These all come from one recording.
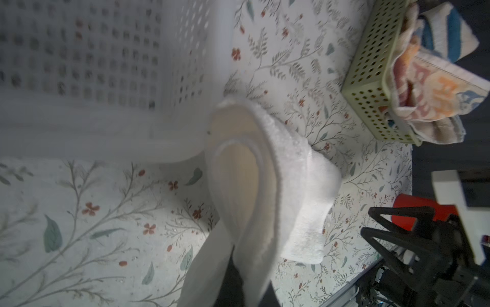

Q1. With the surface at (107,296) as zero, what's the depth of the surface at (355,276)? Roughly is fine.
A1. 232mm

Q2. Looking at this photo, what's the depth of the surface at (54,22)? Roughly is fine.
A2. 163mm

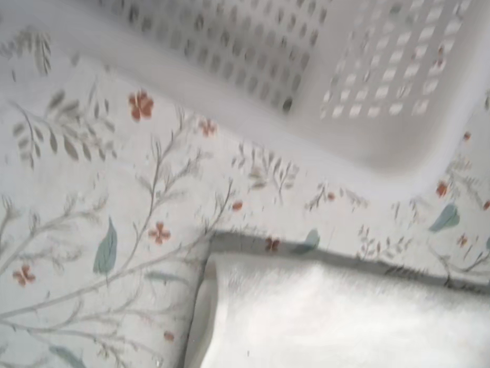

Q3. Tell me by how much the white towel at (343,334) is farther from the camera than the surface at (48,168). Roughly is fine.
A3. 68mm

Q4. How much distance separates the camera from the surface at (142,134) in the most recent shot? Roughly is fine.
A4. 231mm

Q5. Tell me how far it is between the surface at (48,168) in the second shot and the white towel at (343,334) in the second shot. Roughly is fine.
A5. 243mm

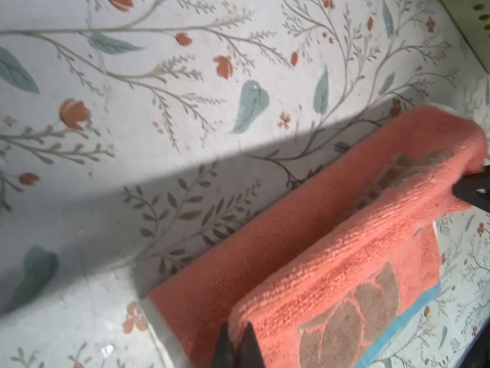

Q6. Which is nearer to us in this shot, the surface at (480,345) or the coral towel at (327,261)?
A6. The coral towel at (327,261)

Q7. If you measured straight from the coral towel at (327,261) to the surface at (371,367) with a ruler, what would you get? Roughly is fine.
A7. 185mm

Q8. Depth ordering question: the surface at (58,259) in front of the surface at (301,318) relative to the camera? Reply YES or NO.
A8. YES

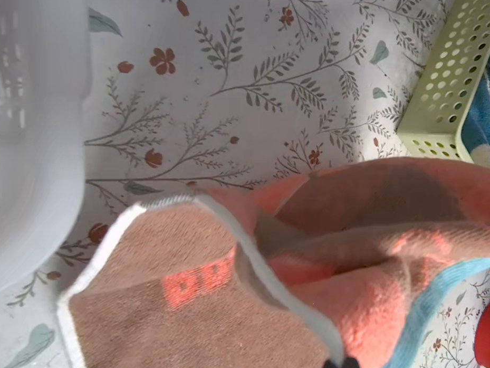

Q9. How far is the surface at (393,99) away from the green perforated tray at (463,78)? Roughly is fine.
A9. 75mm

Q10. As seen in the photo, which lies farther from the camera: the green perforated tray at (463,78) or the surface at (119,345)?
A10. The green perforated tray at (463,78)

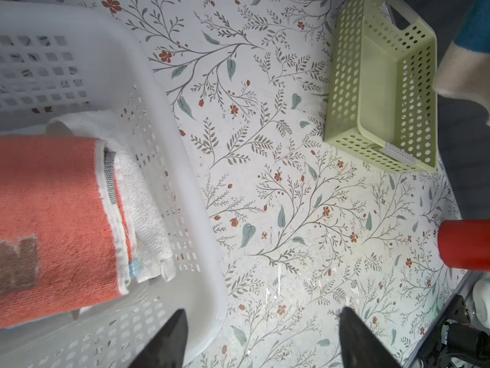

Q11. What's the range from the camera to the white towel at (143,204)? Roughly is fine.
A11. 224mm

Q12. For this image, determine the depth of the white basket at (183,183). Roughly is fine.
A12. 197mm

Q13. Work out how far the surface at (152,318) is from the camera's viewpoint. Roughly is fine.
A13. 263mm

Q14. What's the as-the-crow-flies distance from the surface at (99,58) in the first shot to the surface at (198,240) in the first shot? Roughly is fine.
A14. 231mm

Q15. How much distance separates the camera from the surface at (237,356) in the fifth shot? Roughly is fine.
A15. 294mm

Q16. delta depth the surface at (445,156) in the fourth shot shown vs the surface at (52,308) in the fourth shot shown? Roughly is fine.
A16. 91mm

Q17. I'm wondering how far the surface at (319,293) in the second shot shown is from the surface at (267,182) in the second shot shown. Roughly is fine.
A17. 89mm

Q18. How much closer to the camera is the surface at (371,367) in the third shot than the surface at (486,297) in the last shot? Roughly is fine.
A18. 252mm

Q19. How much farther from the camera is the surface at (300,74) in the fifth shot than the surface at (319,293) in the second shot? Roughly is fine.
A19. 132mm

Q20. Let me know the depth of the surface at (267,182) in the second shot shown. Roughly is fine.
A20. 261mm

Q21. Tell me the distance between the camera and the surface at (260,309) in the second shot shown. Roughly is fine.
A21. 253mm

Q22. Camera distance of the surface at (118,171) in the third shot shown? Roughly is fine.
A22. 121mm

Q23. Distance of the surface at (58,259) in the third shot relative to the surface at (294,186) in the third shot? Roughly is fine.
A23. 135mm

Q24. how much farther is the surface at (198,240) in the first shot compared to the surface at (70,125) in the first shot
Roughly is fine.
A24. 66mm

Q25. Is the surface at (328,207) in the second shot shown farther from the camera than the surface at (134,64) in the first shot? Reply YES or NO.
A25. YES

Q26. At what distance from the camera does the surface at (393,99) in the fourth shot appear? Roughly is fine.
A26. 362mm

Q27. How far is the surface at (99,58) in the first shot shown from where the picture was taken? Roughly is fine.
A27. 180mm

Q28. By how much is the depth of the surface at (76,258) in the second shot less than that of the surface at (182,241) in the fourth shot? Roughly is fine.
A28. 45mm

